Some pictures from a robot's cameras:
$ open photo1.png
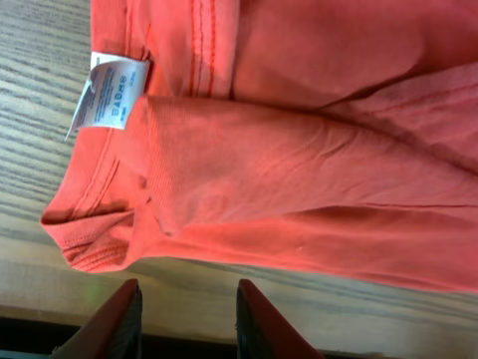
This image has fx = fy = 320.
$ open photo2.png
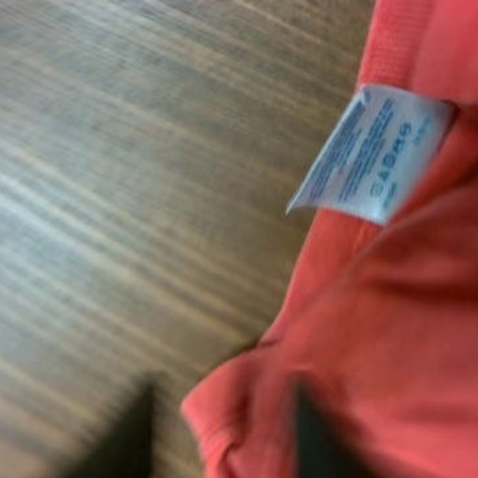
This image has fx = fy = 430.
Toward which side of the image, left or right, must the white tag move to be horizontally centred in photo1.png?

Right.

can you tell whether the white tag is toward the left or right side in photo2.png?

Right.

